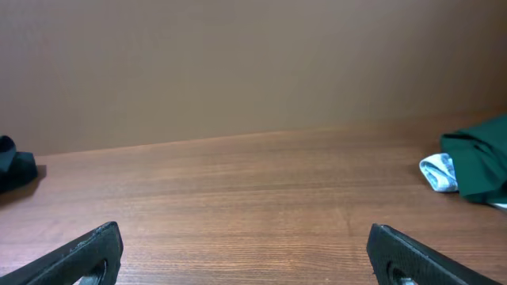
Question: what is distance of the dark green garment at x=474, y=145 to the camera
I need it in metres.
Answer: It's roughly 0.357 m from the lens.

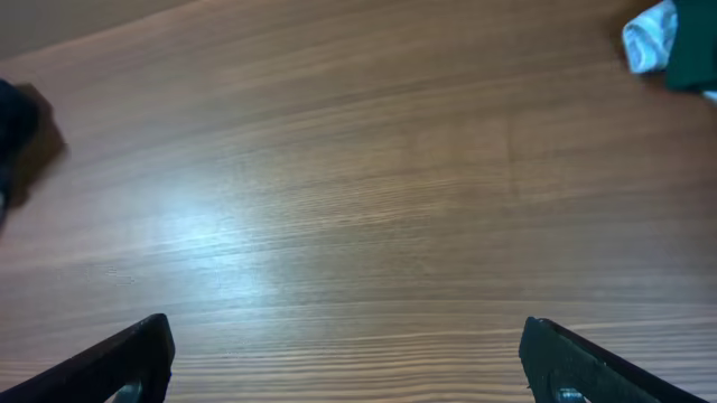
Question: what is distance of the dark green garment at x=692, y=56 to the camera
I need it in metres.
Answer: It's roughly 0.331 m from the lens.

